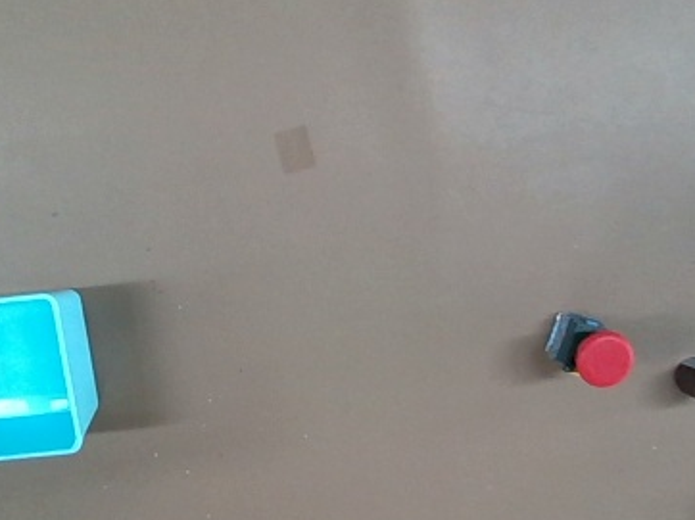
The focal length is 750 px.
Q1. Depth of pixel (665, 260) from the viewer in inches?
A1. 22.1

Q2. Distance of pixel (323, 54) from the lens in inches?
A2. 21.0

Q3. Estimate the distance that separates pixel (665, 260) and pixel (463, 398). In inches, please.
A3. 7.2

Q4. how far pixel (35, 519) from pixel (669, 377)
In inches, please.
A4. 19.9

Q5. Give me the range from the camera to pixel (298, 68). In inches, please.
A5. 21.0

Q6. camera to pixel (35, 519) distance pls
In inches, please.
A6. 22.0

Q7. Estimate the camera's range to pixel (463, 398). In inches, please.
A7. 22.3

